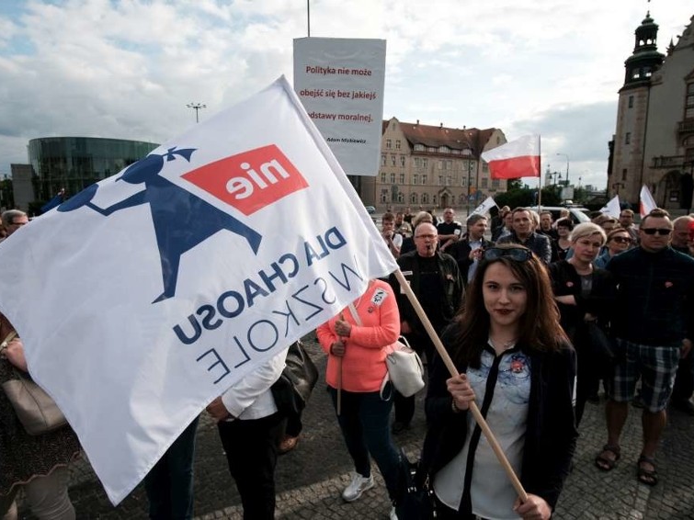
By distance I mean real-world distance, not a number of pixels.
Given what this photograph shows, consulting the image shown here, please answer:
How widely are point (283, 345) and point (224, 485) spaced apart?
2300 mm

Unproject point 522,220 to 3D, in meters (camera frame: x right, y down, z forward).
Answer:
(2.07, -0.47, 5.18)

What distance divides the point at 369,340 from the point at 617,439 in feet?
8.08

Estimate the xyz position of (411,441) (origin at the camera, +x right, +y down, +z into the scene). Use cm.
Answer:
(57, 161, 390)

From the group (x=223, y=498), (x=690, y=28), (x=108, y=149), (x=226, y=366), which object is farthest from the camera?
(x=108, y=149)

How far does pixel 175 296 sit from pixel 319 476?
2483 mm

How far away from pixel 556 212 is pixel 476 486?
15.5 metres

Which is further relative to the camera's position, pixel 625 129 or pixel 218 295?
pixel 625 129

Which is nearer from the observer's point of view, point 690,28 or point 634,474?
point 634,474

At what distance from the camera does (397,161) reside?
77.7 m

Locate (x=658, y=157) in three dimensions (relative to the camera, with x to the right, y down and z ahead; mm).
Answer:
(34149, -11251, 48230)

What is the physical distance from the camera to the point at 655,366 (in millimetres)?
3431

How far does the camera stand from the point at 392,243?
318 inches

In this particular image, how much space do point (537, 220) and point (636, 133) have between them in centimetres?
5553

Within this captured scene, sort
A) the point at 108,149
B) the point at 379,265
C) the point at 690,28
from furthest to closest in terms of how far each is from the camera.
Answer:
the point at 108,149 → the point at 690,28 → the point at 379,265

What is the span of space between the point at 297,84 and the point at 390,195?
74.0 m

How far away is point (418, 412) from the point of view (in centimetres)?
444

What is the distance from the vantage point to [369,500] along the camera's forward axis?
309 cm

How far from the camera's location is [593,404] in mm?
4677

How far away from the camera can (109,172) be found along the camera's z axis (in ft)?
216

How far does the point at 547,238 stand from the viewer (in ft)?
18.1

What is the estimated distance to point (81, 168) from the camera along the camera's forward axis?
6395 centimetres

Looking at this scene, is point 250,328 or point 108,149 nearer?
point 250,328
